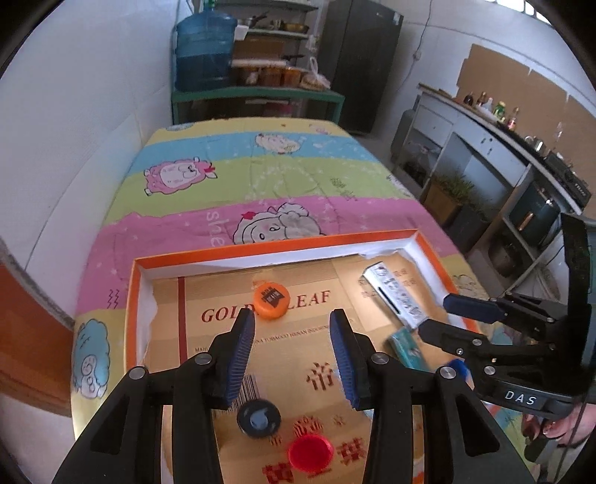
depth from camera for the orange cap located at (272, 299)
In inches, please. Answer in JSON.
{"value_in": 7.2}
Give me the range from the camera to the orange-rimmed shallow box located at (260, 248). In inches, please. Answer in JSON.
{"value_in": 7.8}
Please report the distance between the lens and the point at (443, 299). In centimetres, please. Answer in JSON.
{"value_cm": 21.5}
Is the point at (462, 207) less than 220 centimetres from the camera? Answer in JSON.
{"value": true}
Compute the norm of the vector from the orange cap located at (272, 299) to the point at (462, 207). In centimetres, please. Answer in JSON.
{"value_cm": 133.1}
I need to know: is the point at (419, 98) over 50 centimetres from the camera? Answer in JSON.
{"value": true}
